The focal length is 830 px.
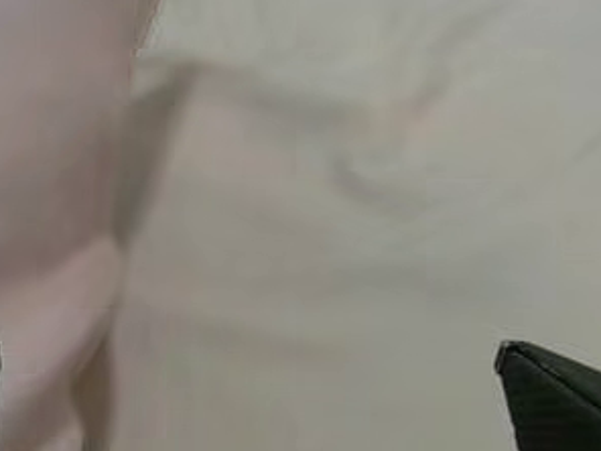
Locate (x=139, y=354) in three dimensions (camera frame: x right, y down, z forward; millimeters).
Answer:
(-56, 45, 283)

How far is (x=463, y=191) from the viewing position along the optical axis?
34.2 cm

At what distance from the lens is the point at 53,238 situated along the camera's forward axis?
0.250 m

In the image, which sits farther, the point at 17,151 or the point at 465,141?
the point at 465,141

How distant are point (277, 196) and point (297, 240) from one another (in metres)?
0.029

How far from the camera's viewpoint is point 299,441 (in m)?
0.257

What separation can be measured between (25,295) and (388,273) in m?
0.136

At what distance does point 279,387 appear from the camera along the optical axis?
272 mm

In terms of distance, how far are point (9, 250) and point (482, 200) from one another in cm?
19.0

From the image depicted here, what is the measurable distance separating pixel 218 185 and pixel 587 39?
0.633 feet

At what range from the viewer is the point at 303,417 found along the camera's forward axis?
0.263 metres

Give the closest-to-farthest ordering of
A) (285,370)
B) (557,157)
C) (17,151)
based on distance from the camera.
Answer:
(17,151), (285,370), (557,157)

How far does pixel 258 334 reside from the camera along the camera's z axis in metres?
0.290

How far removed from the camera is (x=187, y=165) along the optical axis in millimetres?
365

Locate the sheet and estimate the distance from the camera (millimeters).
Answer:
(411, 194), 343 millimeters

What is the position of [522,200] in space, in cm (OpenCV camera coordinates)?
(8.4, -0.9, 33.6)

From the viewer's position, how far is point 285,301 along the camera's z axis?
30.2cm

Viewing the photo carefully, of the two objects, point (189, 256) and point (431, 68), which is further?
point (431, 68)
